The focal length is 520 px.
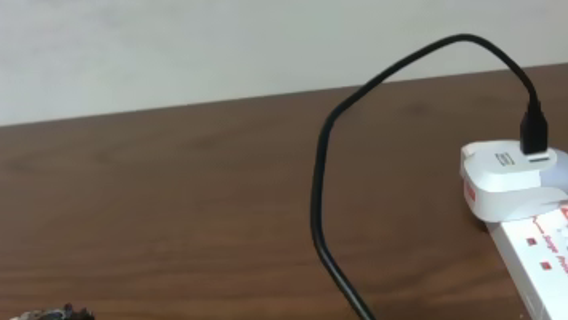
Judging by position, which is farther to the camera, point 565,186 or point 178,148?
point 178,148

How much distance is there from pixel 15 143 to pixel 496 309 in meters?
0.556

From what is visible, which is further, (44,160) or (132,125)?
(132,125)

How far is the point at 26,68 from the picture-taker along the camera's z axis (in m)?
0.627

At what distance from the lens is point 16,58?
2.042 ft

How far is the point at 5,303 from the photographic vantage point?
385 millimetres

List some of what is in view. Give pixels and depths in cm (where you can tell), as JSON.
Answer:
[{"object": "white adapter", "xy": [517, 178], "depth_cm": 31.3}, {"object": "cable", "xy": [336, 268]}]

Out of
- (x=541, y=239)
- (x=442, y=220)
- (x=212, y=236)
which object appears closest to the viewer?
(x=541, y=239)

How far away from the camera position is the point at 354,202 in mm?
411

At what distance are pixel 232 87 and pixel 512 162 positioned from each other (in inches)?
14.81

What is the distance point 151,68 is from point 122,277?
11.90 inches

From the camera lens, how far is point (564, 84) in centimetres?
52.4

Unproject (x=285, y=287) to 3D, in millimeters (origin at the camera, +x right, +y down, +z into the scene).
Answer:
(2, 85, 346)

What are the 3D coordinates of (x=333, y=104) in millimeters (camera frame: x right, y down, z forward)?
(56, -61, 575)

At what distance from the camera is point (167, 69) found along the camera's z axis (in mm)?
618

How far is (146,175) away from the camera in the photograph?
51.0 cm

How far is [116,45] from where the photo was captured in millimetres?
607

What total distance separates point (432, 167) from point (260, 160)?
0.162 m
